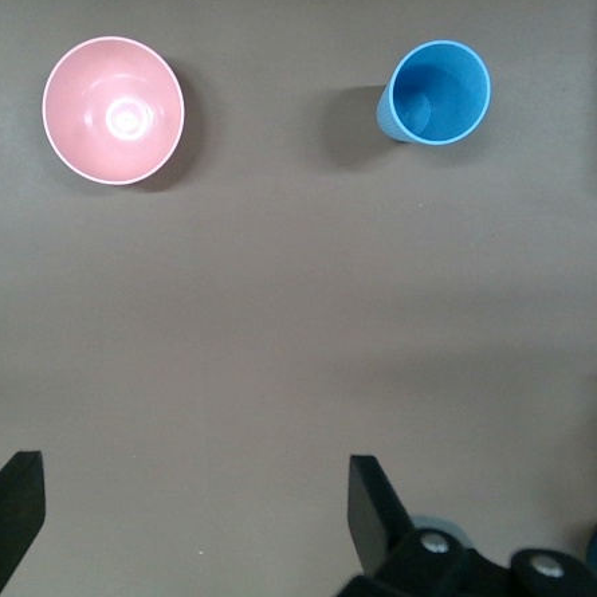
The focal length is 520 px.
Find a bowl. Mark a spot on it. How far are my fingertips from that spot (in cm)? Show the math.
Where the fingertips would meet: at (201, 466), depth ~ 16.4 cm
Bowl: at (114, 101), depth ~ 52.7 cm
Ahead = object depth - fingertip depth = 52.7 - 16.4 = 36.3 cm
Right of the fingertips ~ -11.2 cm
Down from the fingertips ~ -23.9 cm
Distance = sqrt(ahead**2 + right**2 + down**2) = sqrt(36.3**2 + (-11.2)**2 + (-23.9)**2) = 44.9 cm
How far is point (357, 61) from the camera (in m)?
0.522
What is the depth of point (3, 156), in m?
0.552
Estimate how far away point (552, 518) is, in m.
0.591
